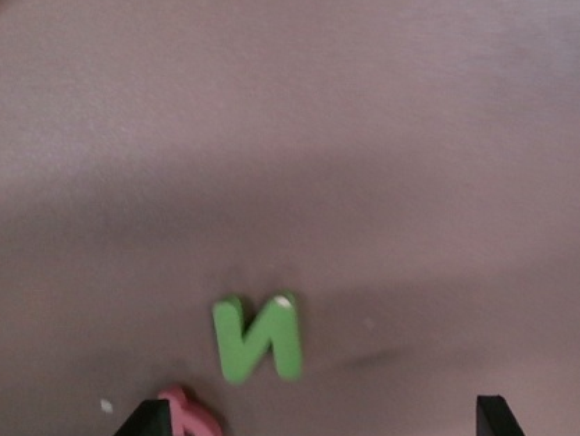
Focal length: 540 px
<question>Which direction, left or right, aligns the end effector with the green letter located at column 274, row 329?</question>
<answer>Left.</answer>
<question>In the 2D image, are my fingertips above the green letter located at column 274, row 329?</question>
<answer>No.</answer>
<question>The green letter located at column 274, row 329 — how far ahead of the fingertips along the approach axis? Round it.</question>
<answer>Around 3 cm.</answer>
